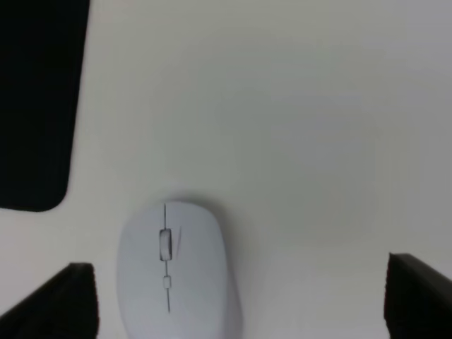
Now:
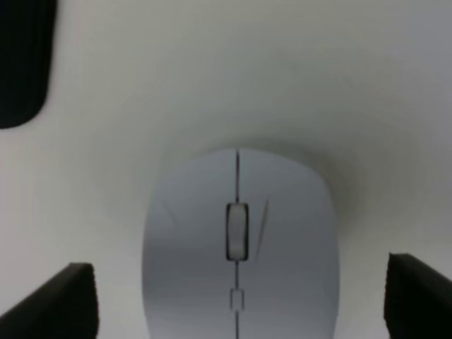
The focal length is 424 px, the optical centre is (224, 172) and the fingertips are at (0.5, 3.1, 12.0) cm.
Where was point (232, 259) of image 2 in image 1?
[163, 260]
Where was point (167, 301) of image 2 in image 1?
[129, 290]
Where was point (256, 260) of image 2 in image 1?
[176, 259]
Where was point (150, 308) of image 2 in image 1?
[120, 297]
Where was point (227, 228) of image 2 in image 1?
[160, 243]
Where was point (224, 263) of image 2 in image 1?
[159, 262]
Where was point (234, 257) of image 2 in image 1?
[164, 258]
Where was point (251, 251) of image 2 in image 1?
[173, 254]
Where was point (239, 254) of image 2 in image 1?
[167, 257]
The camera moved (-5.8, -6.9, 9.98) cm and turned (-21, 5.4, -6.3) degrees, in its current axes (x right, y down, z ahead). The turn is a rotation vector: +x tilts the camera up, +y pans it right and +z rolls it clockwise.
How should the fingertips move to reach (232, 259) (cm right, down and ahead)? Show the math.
Match in image 1: (163, 260)
Lens distortion: small
Without the rotation = (163, 260) rotated by (21, -5.4, 6.3) degrees = (121, 93)
Shift in y = 93 - 259 = -166 px
Pixels from centre = 93 - 172 = -79 px
Depth = (focal length · move down - pixels from centre · move ahead) / shift = (424 · (-6.9) - (-79) · 9.98) / (-166) = (-2925.6 - (-788.42)) / (-166) = -2137.18 / (-166) = 12.9 cm
Right of the camera = (x - centre x) · depth / focal length = (232 - 224) · 12.9 / 424 = 0.2 cm
Down from the camera = (y - centre y) · depth / focal length = (259 - 172) · 12.9 / 424 = 2.6 cm
From the fingertips = (right, down, depth) - fingertips = (0.2, 2.6, 12.9) - (0.5, 3.1, 12.0) = (-0.3, -0.5, 0.9) cm
If I closed now, would that point be between the fingertips? maybe
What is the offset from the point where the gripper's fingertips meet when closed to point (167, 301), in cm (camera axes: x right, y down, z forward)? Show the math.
Match in image 1: (129, 290)
Lens distortion: small
Without the rotation = (129, 290) rotated by (21, -5.4, 6.3) degrees = (85, 119)
Shift in y = 119 - 301 = -182 px
Pixels from centre = 119 - 172 = -53 px
Depth = (focal length · move down - pixels from centre · move ahead) / shift = (424 · (-6.9) - (-53) · 9.98) / (-182) = (-2925.6 - (-528.94)) / (-182) = -2396.66 / (-182) = 13.2 cm
Right of the camera = (x - centre x) · depth / focal length = (167 - 224) · 13.2 / 424 = -1.8 cm
Down from the camera = (y - centre y) · depth / focal length = (301 - 172) · 13.2 / 424 = 4.0 cm
From the fingertips = (right, down, depth) - fingertips = (-1.8, 4.0, 13.2) - (0.5, 3.1, 12.0) = (-2.3, 0.9, 1.2) cm
If I closed now, would that point be between the fingertips? maybe
